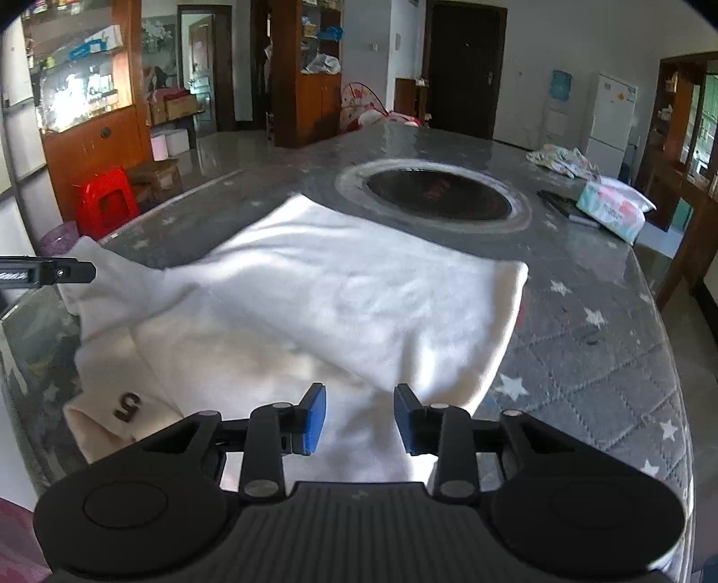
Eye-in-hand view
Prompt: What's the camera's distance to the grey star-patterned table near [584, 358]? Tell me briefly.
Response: 22.6 cm, roughly.

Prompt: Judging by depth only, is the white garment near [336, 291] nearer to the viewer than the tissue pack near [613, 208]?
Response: Yes.

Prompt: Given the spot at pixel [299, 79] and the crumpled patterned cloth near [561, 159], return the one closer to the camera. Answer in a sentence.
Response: I'd say the crumpled patterned cloth near [561, 159].

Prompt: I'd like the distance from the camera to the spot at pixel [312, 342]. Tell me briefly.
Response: Maybe 22.6 cm.

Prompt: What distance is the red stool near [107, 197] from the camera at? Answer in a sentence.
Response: The red stool near [107, 197] sits about 133.3 cm away.

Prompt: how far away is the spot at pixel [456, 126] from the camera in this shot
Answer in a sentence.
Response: I'd say 378.9 cm.

